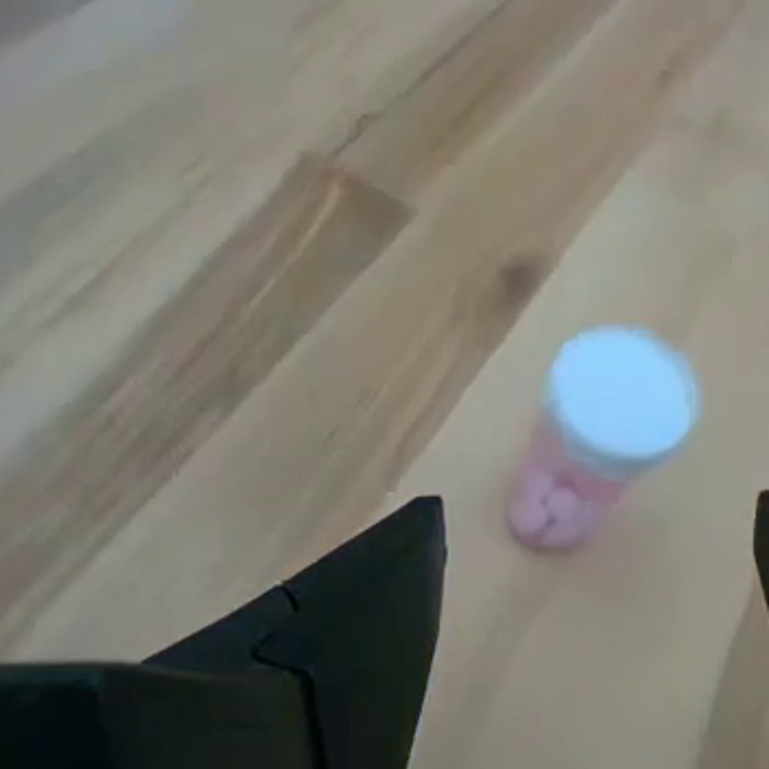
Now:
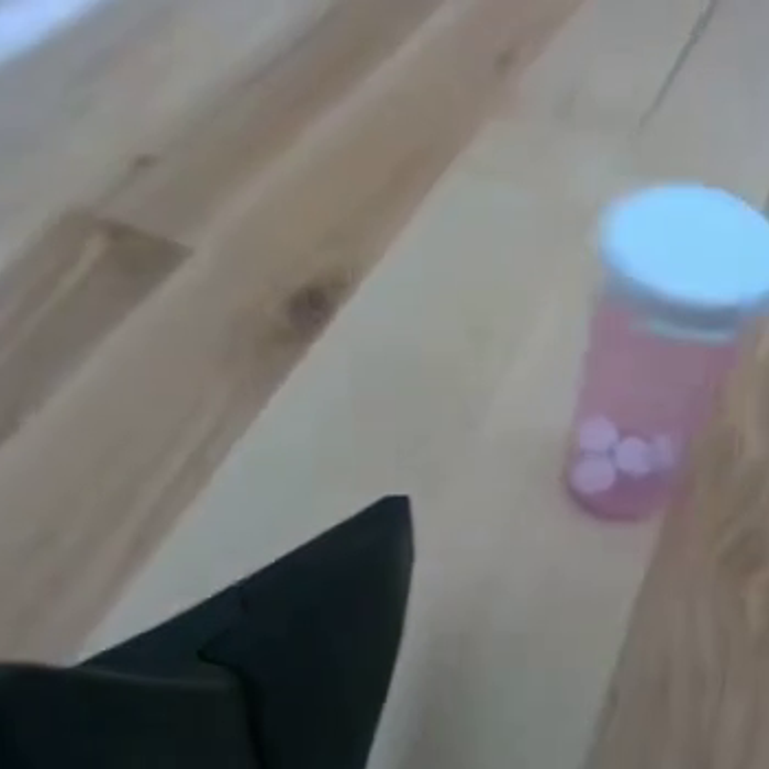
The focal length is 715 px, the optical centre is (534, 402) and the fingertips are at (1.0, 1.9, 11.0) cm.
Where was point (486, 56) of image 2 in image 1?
[650, 66]
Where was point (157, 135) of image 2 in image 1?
[370, 96]
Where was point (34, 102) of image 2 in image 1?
[261, 38]
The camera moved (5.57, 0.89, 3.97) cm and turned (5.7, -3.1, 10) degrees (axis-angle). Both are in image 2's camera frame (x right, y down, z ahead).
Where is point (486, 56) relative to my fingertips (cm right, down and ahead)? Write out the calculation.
Same point in image 1: (650, 66)
Lens distortion: small
Corrected for the turn = (650, 66) rotated by (-5.7, 3.1, -10) degrees = (632, 129)
Disparity in x = 632 - 486 = 146 px
Pixels from centre = 632 - 534 = 98 px
Depth = (focal length * move right - pixels from centre * move ahead) / disparity = (715 * 5.57 - 98 * 3.97) / 146 = (3982.55 - 389.06) / 146 = 3593.49 / 146 = 24.6 cm
Right of the camera = (x - centre x) * depth / focal length = (486 - 534) * 24.6 / 715 = -1.7 cm
Down from the camera = (y - centre y) * depth / focal length = (56 - 402) * 24.6 / 715 = -11.9 cm
From the fingertips = (right, down, depth) - fingertips = (-1.7, -11.9, 24.6) - (1.0, 1.9, 11.0) = (-2.7, -13.8, 13.6) cm
Between the fingers? no
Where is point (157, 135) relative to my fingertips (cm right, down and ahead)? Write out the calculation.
Same point in image 1: (370, 96)
Lens distortion: small
Corrected for the turn = (370, 96) rotated by (-5.7, 3.1, -10) degrees = (373, 208)
Disparity in x = 373 - 157 = 216 px
Pixels from centre = 373 - 534 = -161 px
Depth = (focal length * move right - pixels from centre * move ahead) / disparity = (715 * 5.57 - (-161) * 3.97) / 216 = (3982.55 - (-639.17)) / 216 = 4621.72 / 216 = 21.4 cm
Right of the camera: about -11.4 cm
Down from the camera: about -8.1 cm
From the fingertips = (right, down, depth) - fingertips = (-11.4, -8.1, 21.4) - (1.0, 1.9, 11.0) = (-12.4, -10.0, 10.4) cm
Between the fingers? no
